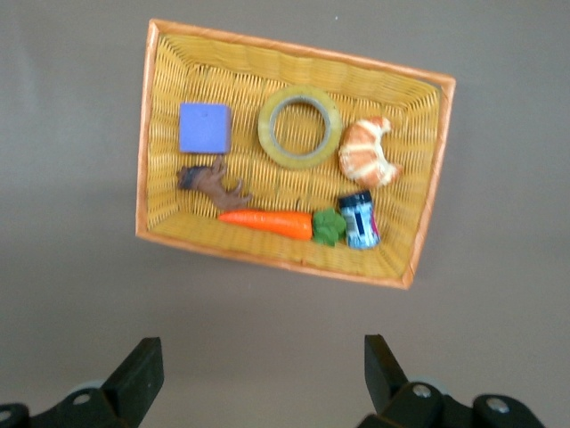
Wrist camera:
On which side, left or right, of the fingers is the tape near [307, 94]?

right

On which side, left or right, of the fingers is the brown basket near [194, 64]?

left

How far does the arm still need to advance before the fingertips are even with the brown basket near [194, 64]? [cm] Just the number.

34.2

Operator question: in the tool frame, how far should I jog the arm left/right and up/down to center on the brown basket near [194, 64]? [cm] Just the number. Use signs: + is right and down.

[-11.4, -23.1]

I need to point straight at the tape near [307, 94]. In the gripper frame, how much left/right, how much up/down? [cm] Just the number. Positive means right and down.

[4.1, -18.4]

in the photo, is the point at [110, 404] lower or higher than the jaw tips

lower

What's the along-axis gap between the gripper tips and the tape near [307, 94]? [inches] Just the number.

12.2

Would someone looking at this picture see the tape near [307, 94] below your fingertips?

no

